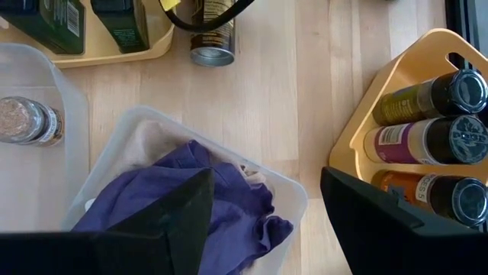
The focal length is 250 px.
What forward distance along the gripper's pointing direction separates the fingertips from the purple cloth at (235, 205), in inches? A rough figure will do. Approximately 4 inches.
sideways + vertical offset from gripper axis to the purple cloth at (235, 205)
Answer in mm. The sideways and vertical offset from the gripper's axis to the purple cloth at (235, 205) is 17 millimeters to the left and 80 millimeters down.
